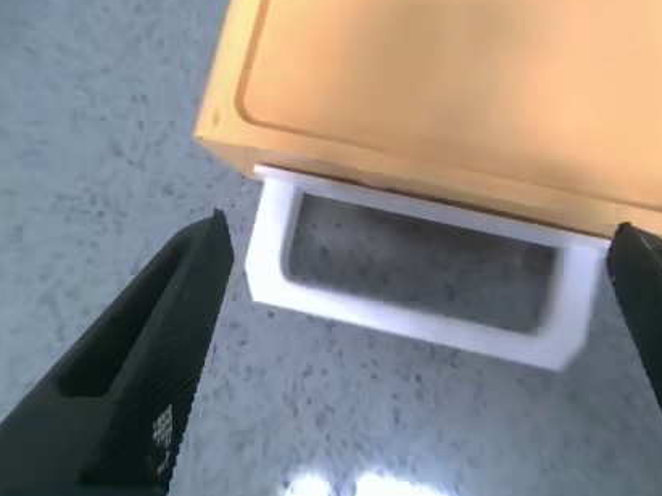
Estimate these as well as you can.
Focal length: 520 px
farther from camera: the white loop handle at (416,289) than point (633,28)?
(1) Yes (2) No
Answer:
(1)
How much distance separates the camera from point (28,139)?
(1) 300 millimetres (2) 583 millimetres (3) 154 millimetres
Answer:
(1)
In this picture, how far from the camera is point (579,234)?
(1) 197 millimetres (2) 59 millimetres (3) 360 millimetres (4) 108 millimetres
Answer:
(1)
Between point (277,300) and point (229,376), which is at greater depth?
(1) point (277,300) (2) point (229,376)
Answer:
(2)
